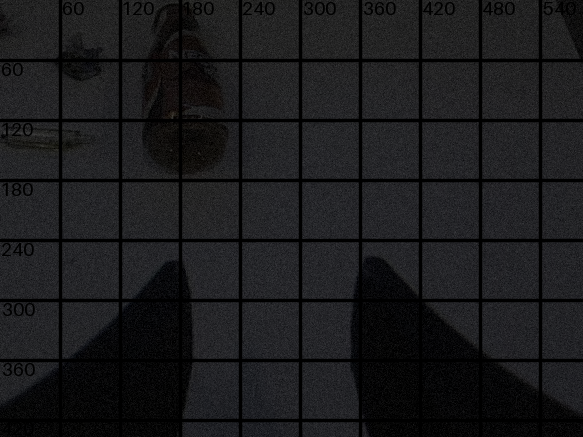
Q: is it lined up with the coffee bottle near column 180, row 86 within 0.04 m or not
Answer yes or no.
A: no
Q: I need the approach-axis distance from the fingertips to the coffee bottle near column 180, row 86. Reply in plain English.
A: 0.264 m from the fingertips.
